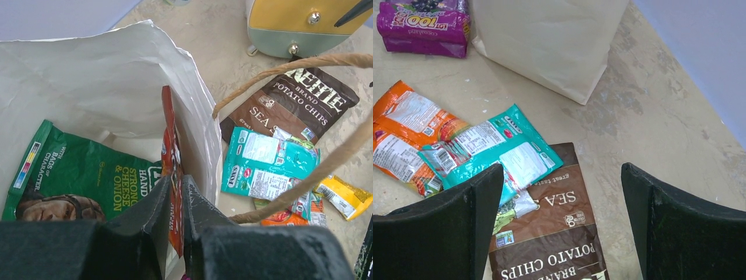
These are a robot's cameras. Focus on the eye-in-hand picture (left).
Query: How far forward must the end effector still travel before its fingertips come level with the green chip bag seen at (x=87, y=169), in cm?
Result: 11.8 cm.
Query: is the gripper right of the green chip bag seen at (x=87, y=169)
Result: Yes.
